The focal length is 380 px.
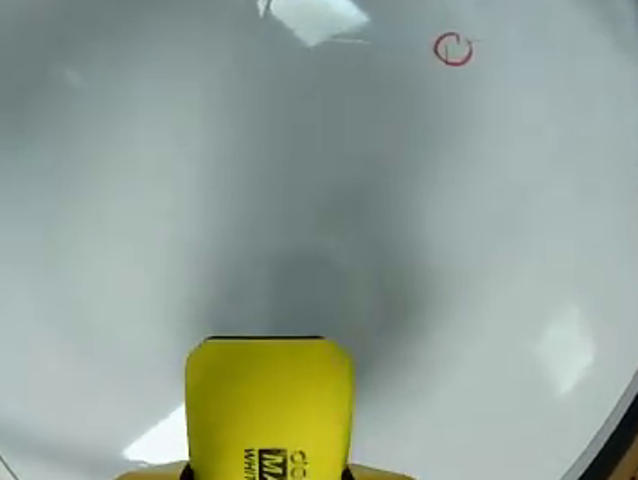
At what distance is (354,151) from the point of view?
0.578 ft

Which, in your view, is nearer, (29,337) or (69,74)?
(29,337)

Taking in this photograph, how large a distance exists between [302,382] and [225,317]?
6.4 centimetres

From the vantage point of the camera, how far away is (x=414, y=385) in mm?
164

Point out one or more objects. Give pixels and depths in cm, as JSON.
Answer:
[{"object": "eraser", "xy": [266, 475], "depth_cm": 9.0}]

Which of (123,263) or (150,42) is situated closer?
(123,263)

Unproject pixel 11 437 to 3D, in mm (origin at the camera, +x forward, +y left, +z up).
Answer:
(121, 151, -92)

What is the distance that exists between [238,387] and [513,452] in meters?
0.172

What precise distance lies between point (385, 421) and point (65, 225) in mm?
175

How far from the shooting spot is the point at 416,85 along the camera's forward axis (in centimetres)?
19.0

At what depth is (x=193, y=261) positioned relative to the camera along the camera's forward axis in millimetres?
154

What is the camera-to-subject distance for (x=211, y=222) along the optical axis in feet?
0.520

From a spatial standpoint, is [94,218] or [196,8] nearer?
[94,218]

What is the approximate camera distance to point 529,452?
17.3 cm

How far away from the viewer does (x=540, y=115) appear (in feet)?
0.683

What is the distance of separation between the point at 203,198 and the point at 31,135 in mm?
103

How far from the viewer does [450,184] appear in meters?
0.184

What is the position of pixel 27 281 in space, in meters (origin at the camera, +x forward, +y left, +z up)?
(0.138, 0.134, -0.014)
